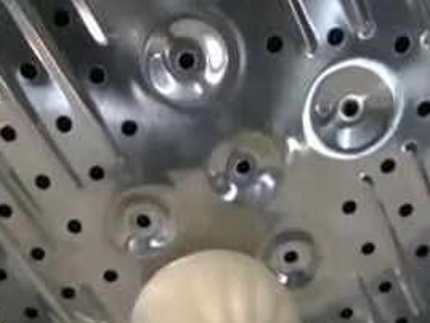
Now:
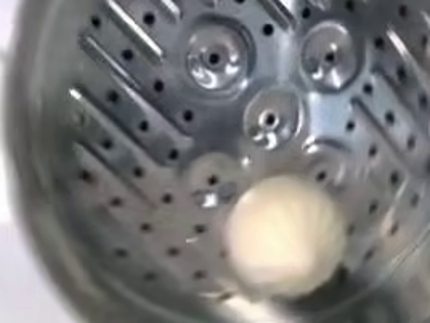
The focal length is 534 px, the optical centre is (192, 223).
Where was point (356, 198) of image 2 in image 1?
[326, 298]
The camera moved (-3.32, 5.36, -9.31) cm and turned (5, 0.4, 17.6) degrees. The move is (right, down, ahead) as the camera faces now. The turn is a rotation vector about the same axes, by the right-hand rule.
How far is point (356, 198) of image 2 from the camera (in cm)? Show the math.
Match in image 1: (326, 298)
Lens distortion: small
With the camera's turn undone = (326, 298) rotated by (-5, -0.4, -17.6) degrees = (347, 301)
Shift in y = 301 - 198 = 103 px
Pixels from centre = 301 - 223 = 78 px
Depth = (focal length × move down - pixels from centre × move ahead) / shift = (534 × 5.36 - 78 × (-9.31)) / 103 = (2862.24 - (-726.18)) / 103 = 3588.42 / 103 = 34.8 cm
